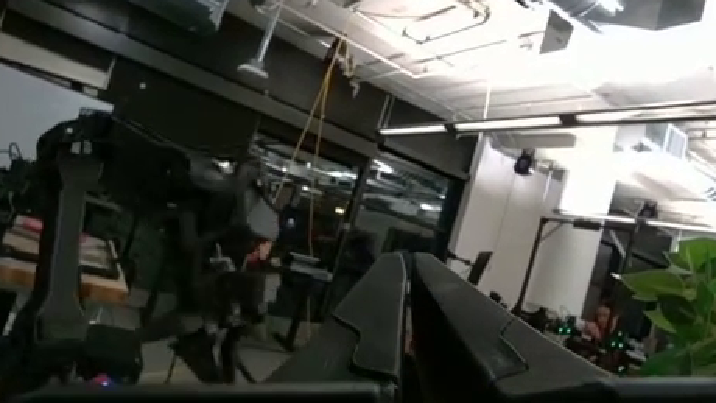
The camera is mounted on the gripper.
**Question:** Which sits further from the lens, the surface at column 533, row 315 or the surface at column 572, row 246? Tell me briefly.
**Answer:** The surface at column 572, row 246 is the more distant one.

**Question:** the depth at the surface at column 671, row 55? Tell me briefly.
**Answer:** Looks like 2.31 m.

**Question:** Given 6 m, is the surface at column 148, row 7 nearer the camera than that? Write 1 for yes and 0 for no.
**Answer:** 1

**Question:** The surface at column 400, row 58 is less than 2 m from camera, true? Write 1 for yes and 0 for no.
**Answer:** 0

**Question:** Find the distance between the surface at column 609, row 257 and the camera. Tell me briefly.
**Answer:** It's roughly 4.40 m from the lens.

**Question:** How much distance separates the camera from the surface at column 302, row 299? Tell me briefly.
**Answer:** Roughly 4.51 m from the viewpoint.

